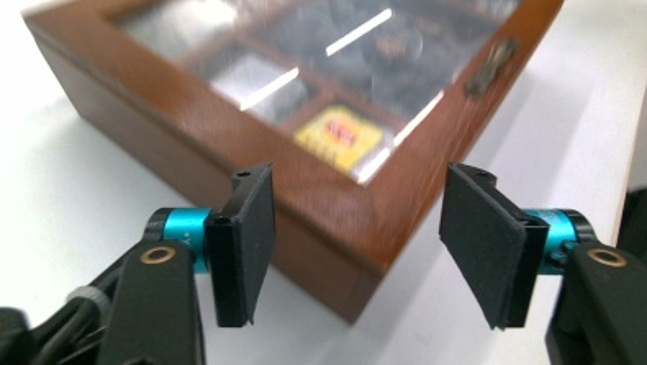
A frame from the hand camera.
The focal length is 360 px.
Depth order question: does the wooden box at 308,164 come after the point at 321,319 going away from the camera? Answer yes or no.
no

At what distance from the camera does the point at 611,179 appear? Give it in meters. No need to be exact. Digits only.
0.23

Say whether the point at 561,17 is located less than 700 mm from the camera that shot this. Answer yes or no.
yes

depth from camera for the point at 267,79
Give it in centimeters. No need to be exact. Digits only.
17

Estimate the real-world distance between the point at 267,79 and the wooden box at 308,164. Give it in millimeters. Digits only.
61

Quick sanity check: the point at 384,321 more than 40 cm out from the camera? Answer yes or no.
no

